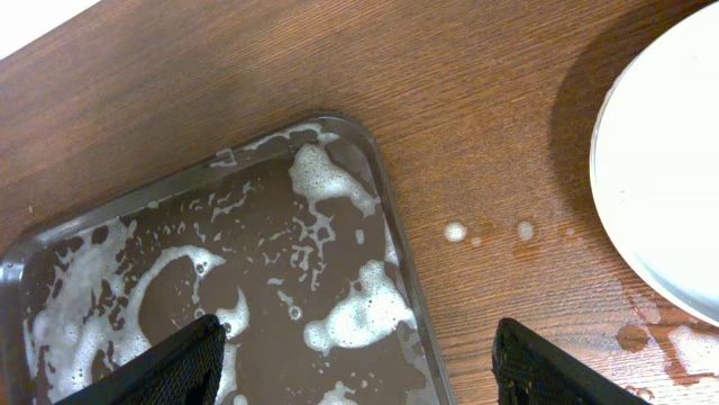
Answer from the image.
What is the distance between the camera and pixel [398, 350]? Use mm. Its depth is about 252 millimetres.
What is the distance between the camera and pixel [111, 180]? Use mm. Its depth is about 350 millimetres.
What is the distance between the camera and pixel [138, 297]? Use mm. Its depth is about 323 millimetres.
